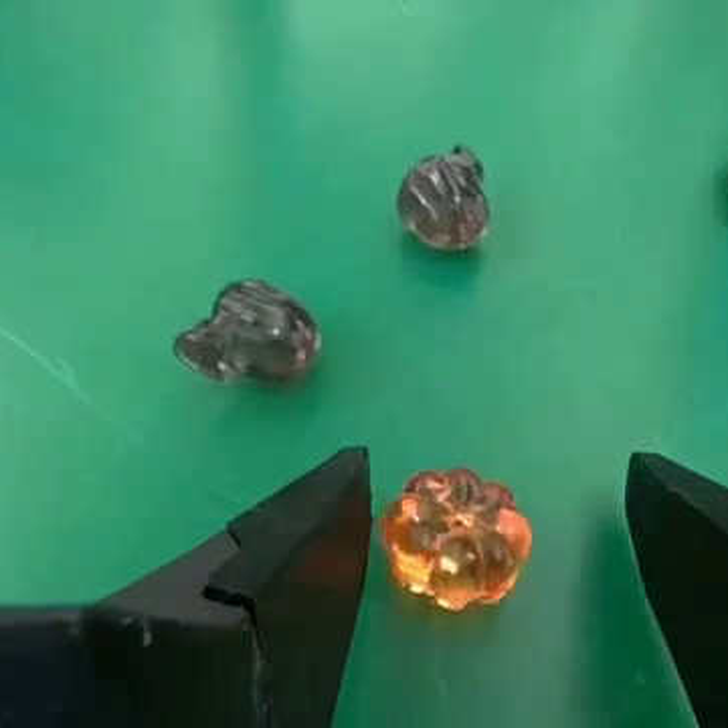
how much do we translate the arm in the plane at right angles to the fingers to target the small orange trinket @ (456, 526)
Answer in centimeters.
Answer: 0.8 left, 0.1 down
